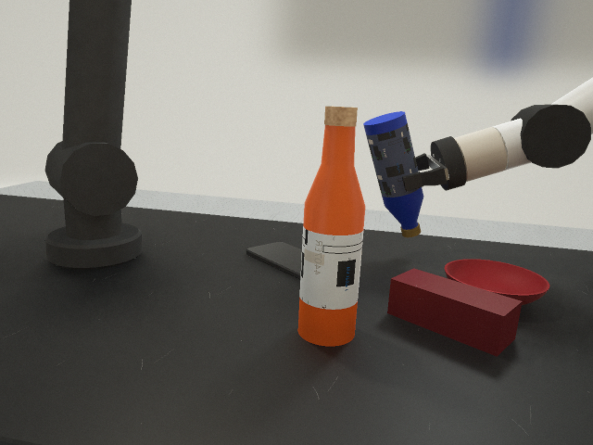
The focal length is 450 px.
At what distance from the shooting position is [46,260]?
2.131 ft

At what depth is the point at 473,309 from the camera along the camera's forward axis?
457mm

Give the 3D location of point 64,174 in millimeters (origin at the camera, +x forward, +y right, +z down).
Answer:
(579, -295, -61)

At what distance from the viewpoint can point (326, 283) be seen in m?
0.436

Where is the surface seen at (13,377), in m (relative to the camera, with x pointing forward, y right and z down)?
(0.381, -0.237, 0.130)

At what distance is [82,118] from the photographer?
0.597 metres

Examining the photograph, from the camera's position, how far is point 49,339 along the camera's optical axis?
0.441m

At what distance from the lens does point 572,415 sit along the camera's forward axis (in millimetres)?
365

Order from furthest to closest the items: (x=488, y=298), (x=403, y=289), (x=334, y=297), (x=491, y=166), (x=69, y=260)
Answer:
(x=491, y=166), (x=69, y=260), (x=403, y=289), (x=488, y=298), (x=334, y=297)

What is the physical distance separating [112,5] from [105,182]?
0.227m

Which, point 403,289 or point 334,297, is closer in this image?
point 334,297

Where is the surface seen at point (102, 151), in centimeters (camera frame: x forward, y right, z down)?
(60.0, -25.6, -9.4)

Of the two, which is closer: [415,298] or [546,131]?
[415,298]

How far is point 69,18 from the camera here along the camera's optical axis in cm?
58.7

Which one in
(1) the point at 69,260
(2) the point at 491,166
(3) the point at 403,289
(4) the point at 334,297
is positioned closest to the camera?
(4) the point at 334,297

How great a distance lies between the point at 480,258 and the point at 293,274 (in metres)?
0.329

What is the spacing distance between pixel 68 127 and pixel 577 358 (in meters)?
0.656

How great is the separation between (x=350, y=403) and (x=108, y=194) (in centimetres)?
43.1

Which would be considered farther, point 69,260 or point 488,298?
point 69,260

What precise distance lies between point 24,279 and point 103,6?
361 millimetres

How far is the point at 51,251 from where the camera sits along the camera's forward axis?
0.622m

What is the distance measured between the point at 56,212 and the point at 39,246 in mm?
222

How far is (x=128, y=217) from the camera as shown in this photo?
89.6cm
